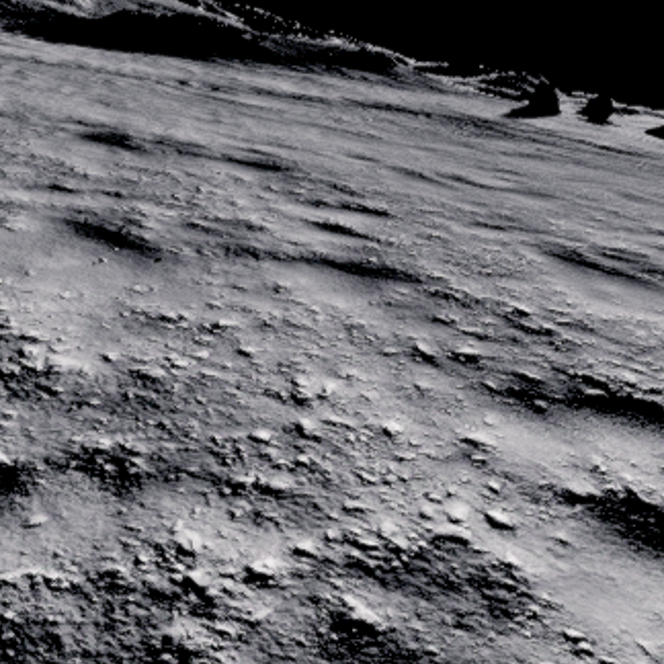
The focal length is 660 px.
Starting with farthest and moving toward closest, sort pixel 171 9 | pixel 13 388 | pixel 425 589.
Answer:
pixel 171 9 → pixel 13 388 → pixel 425 589

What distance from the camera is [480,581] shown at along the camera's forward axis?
1.93 metres

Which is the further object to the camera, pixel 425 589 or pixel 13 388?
pixel 13 388

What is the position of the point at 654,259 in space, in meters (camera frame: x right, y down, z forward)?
(3.45, -0.78, 6.61)

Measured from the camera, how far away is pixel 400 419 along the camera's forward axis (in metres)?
2.81

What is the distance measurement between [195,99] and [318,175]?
830 centimetres

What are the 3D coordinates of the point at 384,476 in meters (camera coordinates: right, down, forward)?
(0.20, 0.53, 2.39)

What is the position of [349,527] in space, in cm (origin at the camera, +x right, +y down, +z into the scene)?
(7, 63, 211)

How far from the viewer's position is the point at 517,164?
12.7 m

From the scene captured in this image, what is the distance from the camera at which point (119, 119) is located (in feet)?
34.1

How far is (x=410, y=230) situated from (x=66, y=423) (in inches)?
170

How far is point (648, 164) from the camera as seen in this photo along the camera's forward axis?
53.6 ft

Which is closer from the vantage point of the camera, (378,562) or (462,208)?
(378,562)

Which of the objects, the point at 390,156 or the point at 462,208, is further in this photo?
the point at 390,156

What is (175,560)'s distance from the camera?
1.91 metres

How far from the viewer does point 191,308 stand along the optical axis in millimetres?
3700

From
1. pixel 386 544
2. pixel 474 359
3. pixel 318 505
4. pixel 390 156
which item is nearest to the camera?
pixel 386 544

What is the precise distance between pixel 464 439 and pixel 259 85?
2280cm

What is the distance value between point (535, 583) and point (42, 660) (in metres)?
1.33

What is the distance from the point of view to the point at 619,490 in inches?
96.7

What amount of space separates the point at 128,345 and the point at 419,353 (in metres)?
1.44

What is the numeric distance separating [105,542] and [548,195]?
357 inches

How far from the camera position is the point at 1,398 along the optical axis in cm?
263
